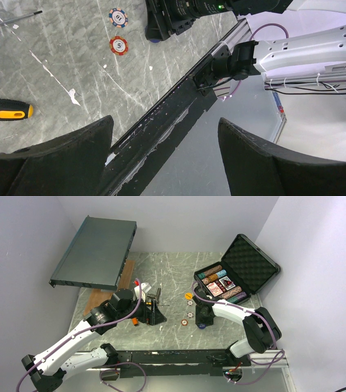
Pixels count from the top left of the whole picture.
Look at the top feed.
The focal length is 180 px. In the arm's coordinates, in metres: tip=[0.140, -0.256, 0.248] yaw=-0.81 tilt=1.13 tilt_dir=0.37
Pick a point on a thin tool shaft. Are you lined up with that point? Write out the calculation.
Thin tool shaft: pixel (20, 18)
Going straight down, the gripper lands at: (91, 117)
Offset right in the picture ≈ -0.114 m
Offset up in the picture ≈ 0.153 m
Picture right, in the arm's axes = (cos(yaw), sin(yaw)) = (cos(-0.81), sin(-0.81)) = (0.689, -0.724)
Picture up, in the arm's axes = (-sin(yaw), cos(yaw)) = (0.724, 0.689)
Move = offset right * picture right + offset up * picture up = -0.114 * (0.689, -0.724) + 0.153 * (0.724, 0.689) = (0.032, 0.188) m
Goal = tip + move = (0.140, -0.256) + (0.032, 0.188) = (0.172, -0.068) m
Length of the move = sqrt(0.032^2 + 0.188^2) = 0.191 m
Lined up (within 0.02 m)? 0.191 >= 0.02, so no
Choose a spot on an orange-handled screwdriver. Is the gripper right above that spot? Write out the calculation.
Orange-handled screwdriver: pixel (15, 110)
Going straight down, the gripper lands at: (91, 117)
Offset right in the picture ≈ -0.108 m
Offset up in the picture ≈ 0.009 m
Picture right, in the arm's axes = (cos(yaw), sin(yaw)) = (cos(-0.81), sin(-0.81)) = (0.689, -0.724)
Picture up, in the arm's axes = (-sin(yaw), cos(yaw)) = (0.724, 0.689)
Move = offset right * picture right + offset up * picture up = -0.108 * (0.689, -0.724) + 0.009 * (0.724, 0.689) = (-0.068, 0.084) m
Goal = tip + move = (0.140, -0.256) + (-0.068, 0.084) = (0.072, -0.172) m
Length of the move = sqrt((-0.068)^2 + 0.084^2) = 0.108 m
Lined up (within 0.02 m)? 0.108 >= 0.02, so no
